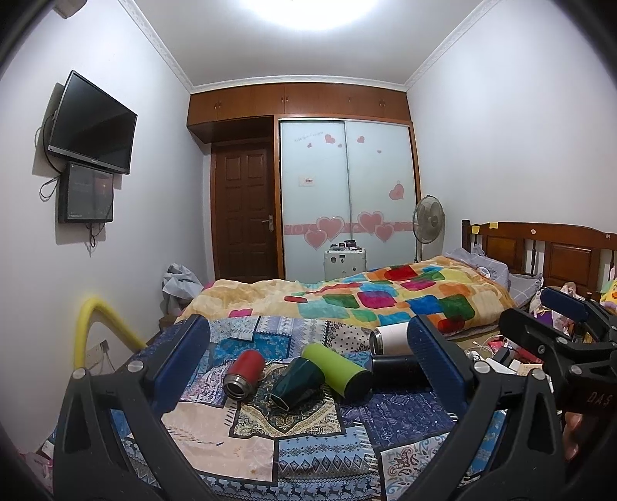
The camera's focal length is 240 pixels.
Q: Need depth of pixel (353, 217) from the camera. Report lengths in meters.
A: 2.37 metres
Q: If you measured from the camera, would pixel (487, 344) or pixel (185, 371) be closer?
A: pixel (185, 371)
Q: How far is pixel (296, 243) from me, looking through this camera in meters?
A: 2.38 metres
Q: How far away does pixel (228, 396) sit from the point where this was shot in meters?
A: 0.35 metres
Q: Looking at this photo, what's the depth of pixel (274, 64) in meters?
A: 1.89 metres
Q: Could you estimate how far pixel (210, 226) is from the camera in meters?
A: 2.85 metres
